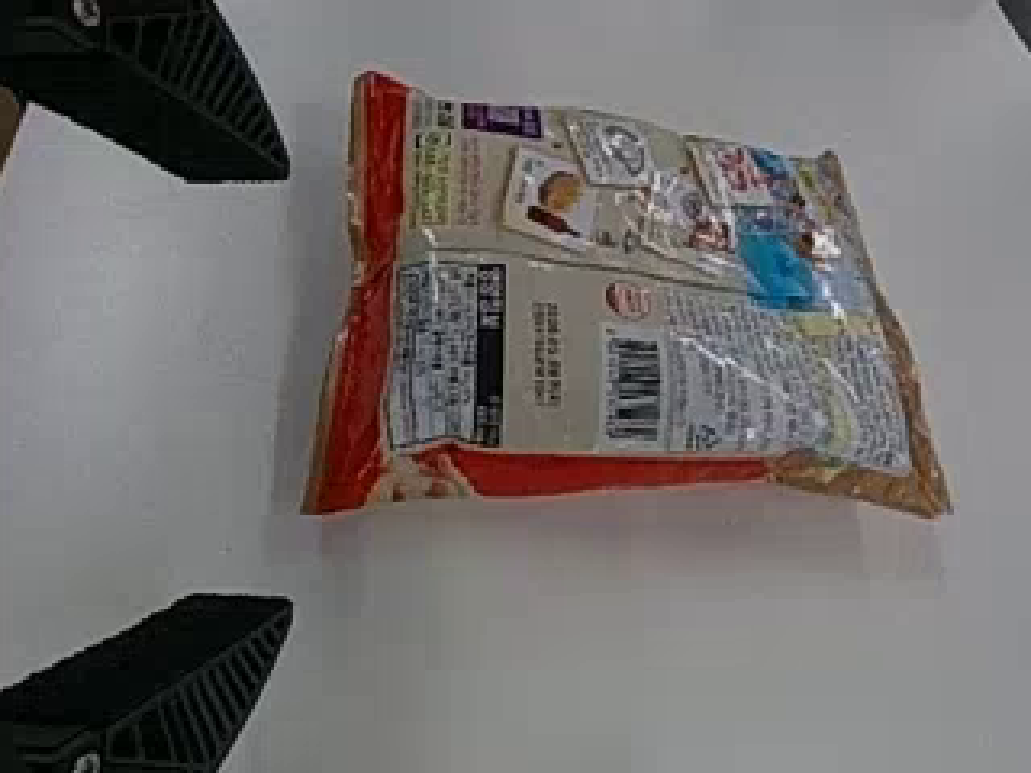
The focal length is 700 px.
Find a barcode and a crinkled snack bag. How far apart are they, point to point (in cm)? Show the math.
Barcode: pixel (633, 417), depth ≈ 21.7 cm
Crinkled snack bag: pixel (623, 330), depth ≈ 22.3 cm
Difference across the image ≈ 2.7 cm
Depth difference = 22.3 - 21.7 = 0.6 cm
Total distance = √(difference across the image² + depth difference²) = √(2.7² + 0.6²) = 2.8 cm
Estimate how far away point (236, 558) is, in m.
0.21
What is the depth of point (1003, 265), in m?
0.38
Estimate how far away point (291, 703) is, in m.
0.19
